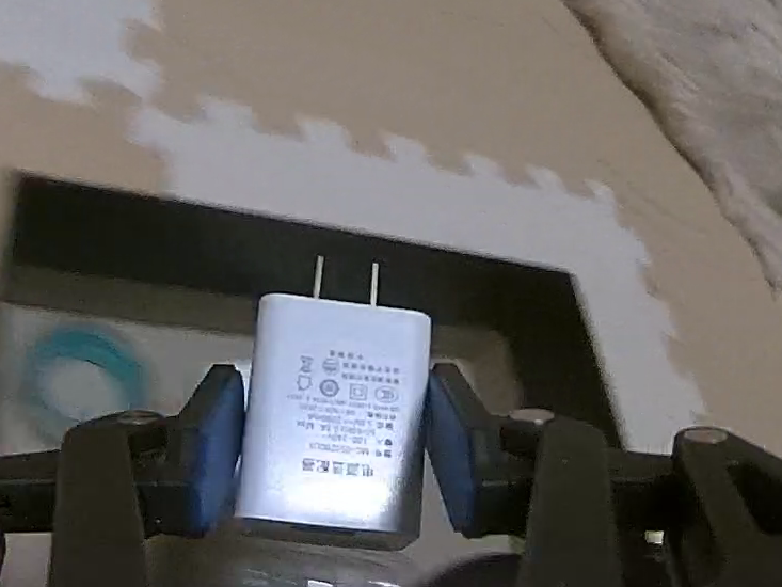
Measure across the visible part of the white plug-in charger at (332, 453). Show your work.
Actual size: about 4.5 cm
Endpoints: (323, 543), (348, 301)
Size in pixels = sqrt((348 - 323)^2 + (543 - 301)^2) = 243 px
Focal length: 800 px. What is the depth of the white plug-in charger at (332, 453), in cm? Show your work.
Distance = focal length * actual size / size in pixels = 800 * 4.5 / 243 = 14.8 cm
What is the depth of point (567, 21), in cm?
58.2
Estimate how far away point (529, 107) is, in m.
0.478
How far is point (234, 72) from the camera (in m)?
0.369
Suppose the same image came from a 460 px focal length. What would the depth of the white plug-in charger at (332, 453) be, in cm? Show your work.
Distance = focal length * actual size / size in pixels = 460 * 4.5 / 243 = 8.5 cm
